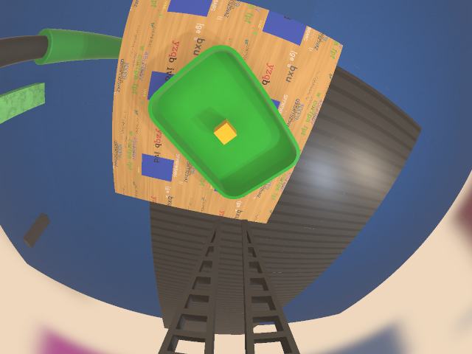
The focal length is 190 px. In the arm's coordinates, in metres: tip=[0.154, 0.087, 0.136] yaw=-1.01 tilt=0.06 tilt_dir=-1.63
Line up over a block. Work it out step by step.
Block: pixel (225, 131)
Going straight down, the gripper lands at: (227, 131)
Gap right in the image: about -0.004 m
Gap up in the image: about 0.000 m
Image right, in the arm's axes = (cos(yaw), sin(yaw)) = (cos(-1.01), sin(-1.01)) = (0.532, -0.847)
Image up, in the arm's axes = (-sin(yaw), cos(yaw)) = (0.847, 0.532)
Move = gap right * image right + gap up * image up = -0.004 * (0.532, -0.847) + 0.000 * (0.847, 0.532) = (-0.002, 0.003) m
New position = tip + move = (0.154, 0.087) + (-0.002, 0.003) = (0.152, 0.090) m
Length of the move = sqrt((-0.002)^2 + 0.003^2) = 0.004 m
Lined up to begin with (within 0.02 m)? 0.004 < 0.02, so yes
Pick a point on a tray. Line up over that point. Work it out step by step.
Tray: pixel (217, 102)
Going straight down, the gripper lands at: (227, 131)
Gap right in the image: about -0.018 m
Gap up in the image: about 0.047 m
Image right, in the arm's axes = (cos(yaw), sin(yaw)) = (cos(-1.01), sin(-1.01)) = (0.532, -0.847)
Image up, in the arm's axes = (-sin(yaw), cos(yaw)) = (0.847, 0.532)
Move = gap right * image right + gap up * image up = -0.018 * (0.532, -0.847) + 0.047 * (0.847, 0.532) = (0.030, 0.040) m
New position = tip + move = (0.154, 0.087) + (0.030, 0.040) = (0.184, 0.127) m
Length of the move = sqrt(0.030^2 + 0.040^2) = 0.050 m
Lined up to begin with (within 0.02 m)? 0.050 >= 0.02, so no
